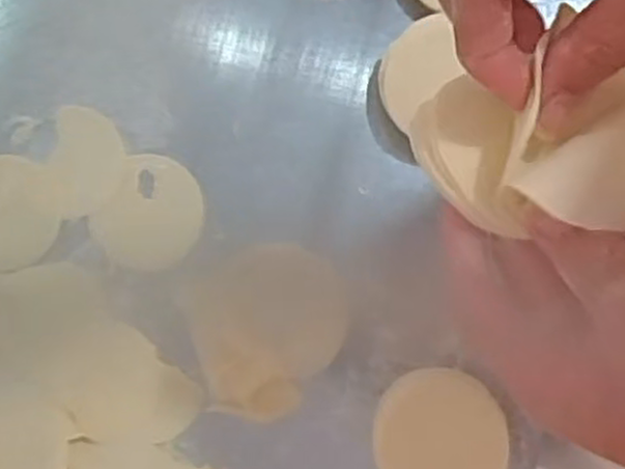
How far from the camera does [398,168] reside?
0.58 metres

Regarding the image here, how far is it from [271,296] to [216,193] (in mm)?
87

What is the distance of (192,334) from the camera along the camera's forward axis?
56.5cm

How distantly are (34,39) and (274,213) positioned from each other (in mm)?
228

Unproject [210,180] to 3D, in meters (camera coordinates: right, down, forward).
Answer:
(-0.075, -0.040, 0.588)

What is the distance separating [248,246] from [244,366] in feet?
0.28

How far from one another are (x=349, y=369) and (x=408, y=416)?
0.05 metres

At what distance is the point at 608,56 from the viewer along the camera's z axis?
0.846ft

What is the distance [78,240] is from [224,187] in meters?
0.11

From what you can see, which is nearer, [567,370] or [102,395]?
[567,370]

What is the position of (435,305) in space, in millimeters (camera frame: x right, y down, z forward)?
(87, 50, 562)

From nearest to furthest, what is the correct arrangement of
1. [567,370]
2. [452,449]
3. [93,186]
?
[567,370]
[452,449]
[93,186]

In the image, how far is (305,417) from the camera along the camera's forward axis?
1.824ft

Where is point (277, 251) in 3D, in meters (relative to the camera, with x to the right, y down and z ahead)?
(-0.025, 0.012, 0.572)

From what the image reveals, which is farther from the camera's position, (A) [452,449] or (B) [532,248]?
(A) [452,449]

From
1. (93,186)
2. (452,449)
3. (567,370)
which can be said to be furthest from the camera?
(93,186)

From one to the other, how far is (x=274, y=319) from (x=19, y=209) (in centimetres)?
20.5

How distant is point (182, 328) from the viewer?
0.57 metres

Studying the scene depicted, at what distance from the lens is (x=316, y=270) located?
569mm

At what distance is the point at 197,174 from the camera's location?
1.935 ft

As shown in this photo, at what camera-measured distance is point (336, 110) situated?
598mm

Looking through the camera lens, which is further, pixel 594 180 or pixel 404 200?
pixel 404 200

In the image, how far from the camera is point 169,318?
0.57 meters
